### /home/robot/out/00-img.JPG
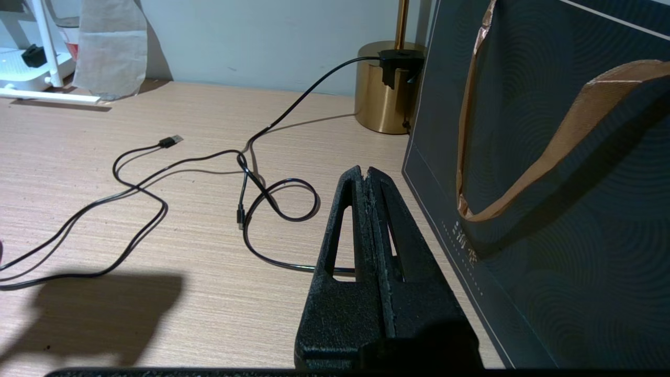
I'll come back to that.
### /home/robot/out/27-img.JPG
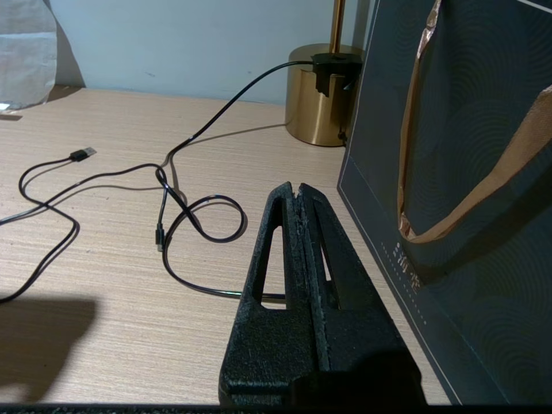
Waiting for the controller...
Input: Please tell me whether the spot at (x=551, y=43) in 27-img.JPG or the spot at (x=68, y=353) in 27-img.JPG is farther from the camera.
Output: spot at (x=68, y=353) in 27-img.JPG
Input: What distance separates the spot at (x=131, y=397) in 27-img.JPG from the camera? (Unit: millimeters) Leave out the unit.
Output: 274
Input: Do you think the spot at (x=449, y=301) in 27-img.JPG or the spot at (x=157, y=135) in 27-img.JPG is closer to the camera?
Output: spot at (x=449, y=301) in 27-img.JPG
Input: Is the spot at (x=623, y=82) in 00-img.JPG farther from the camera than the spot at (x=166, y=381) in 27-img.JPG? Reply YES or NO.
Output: NO
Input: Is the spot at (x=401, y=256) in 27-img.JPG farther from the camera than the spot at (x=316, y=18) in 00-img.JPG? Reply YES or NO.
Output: NO
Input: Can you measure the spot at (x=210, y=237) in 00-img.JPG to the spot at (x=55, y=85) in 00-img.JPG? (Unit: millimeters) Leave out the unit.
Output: 471
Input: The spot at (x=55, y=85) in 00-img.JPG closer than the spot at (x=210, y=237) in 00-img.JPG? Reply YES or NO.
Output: NO
